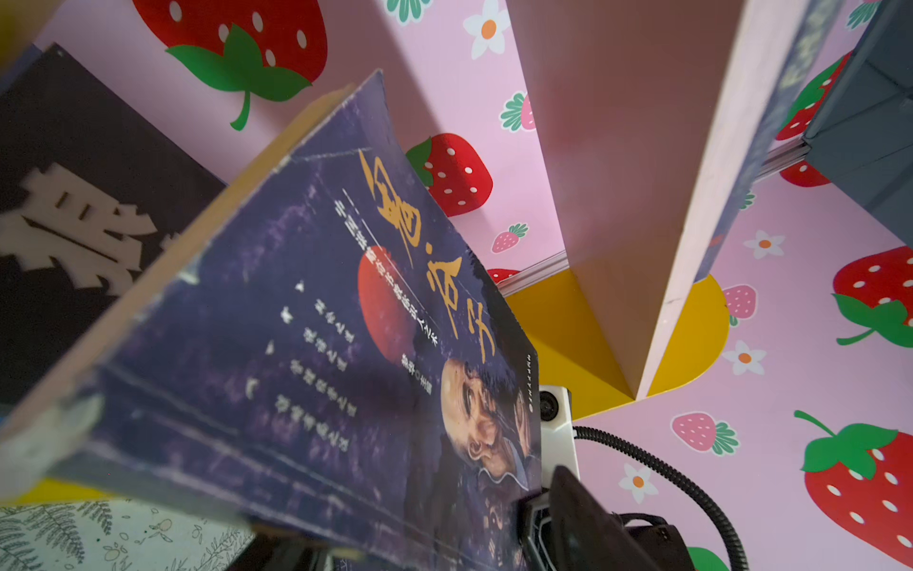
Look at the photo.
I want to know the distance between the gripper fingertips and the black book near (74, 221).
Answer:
7.3 inches
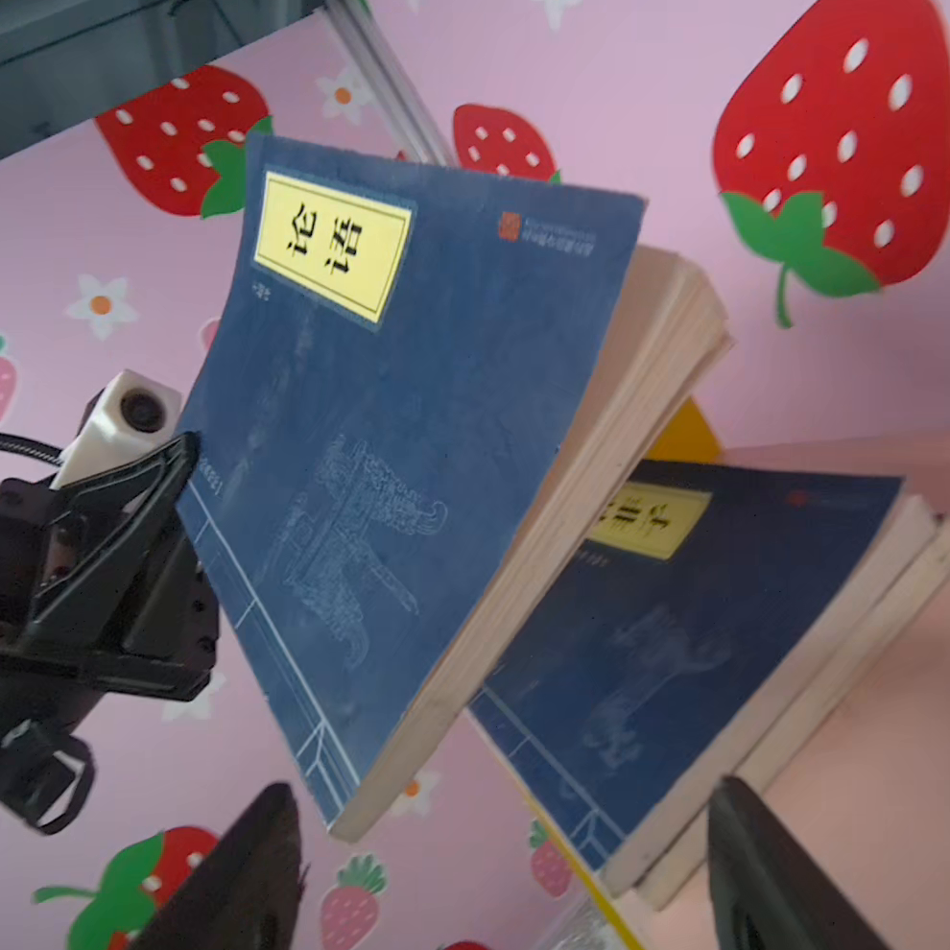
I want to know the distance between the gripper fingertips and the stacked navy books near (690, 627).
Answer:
4.7 inches
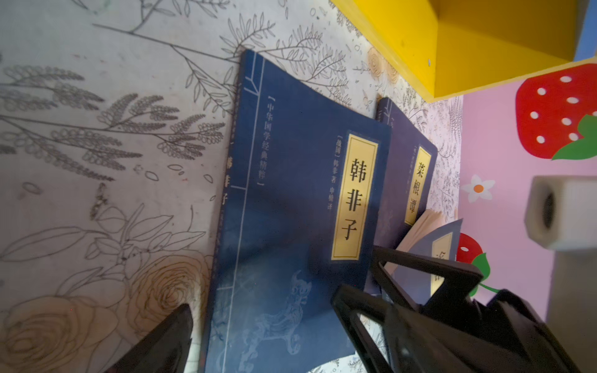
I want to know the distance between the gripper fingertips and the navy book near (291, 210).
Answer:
2.3 inches
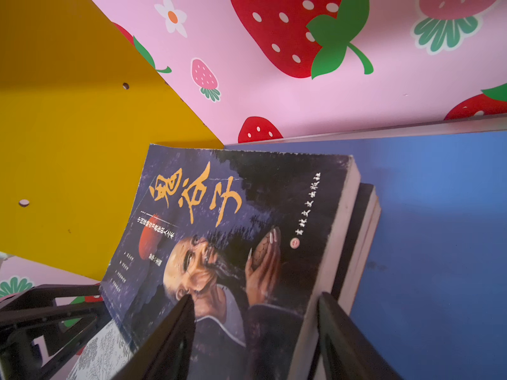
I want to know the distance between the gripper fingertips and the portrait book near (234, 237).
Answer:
1.4 inches
